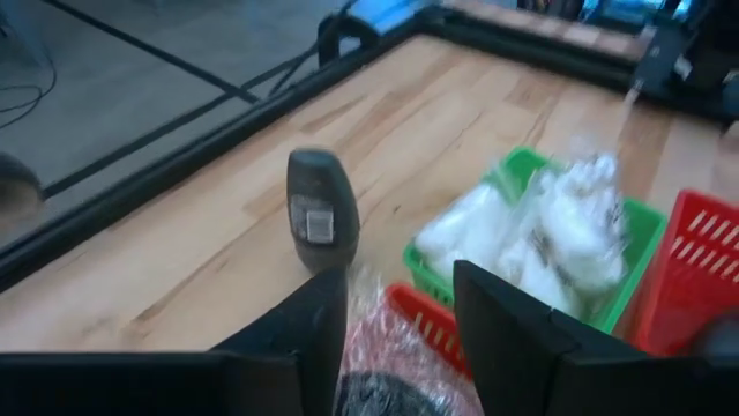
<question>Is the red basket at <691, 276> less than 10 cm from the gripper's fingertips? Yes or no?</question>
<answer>no</answer>
